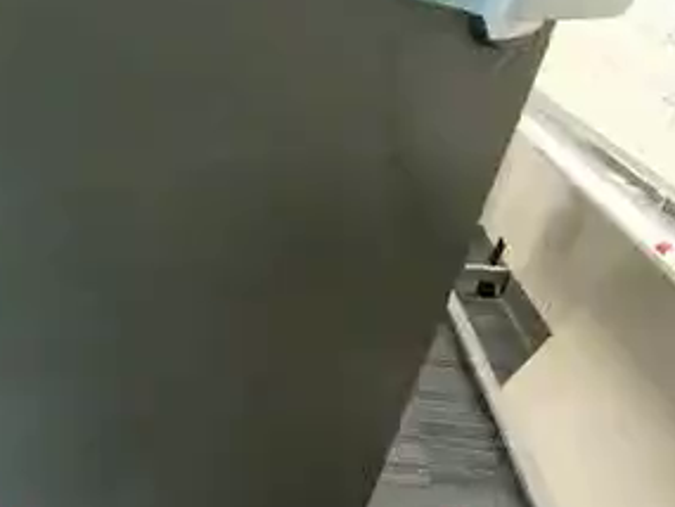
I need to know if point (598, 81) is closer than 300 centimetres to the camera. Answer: yes
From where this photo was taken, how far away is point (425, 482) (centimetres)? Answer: roughly 132.3 centimetres
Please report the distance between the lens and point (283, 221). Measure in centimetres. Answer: roughly 37.9 centimetres
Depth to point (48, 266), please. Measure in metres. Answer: roughly 0.263 metres
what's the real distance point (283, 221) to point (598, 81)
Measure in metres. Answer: roughly 1.156 metres
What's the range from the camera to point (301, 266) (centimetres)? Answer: roughly 41.2 centimetres
